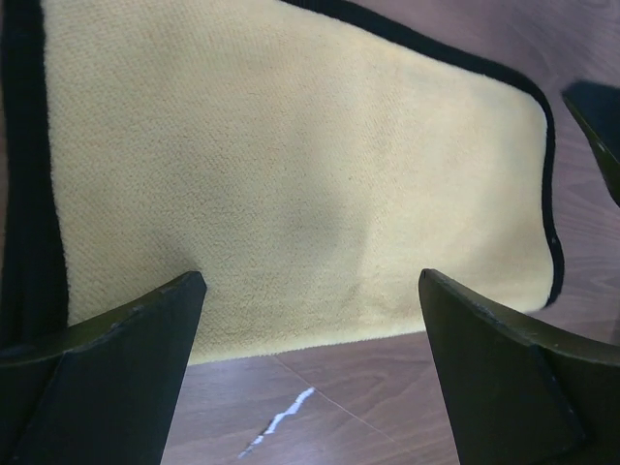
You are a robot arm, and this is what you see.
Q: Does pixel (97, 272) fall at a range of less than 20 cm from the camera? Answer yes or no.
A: yes
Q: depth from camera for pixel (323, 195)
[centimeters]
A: 17.4 cm
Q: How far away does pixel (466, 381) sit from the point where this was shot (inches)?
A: 4.1 in
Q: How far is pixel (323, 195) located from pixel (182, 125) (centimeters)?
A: 6.6 cm
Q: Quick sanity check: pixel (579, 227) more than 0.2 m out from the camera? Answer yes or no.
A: yes
